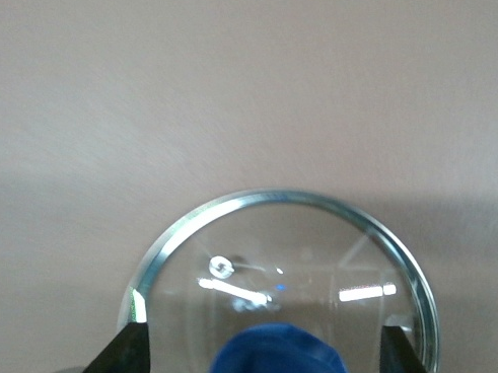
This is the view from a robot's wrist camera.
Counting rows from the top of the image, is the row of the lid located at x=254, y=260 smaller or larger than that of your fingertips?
smaller

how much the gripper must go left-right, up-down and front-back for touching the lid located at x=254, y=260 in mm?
left 10 mm, up 24 mm and forward 55 mm

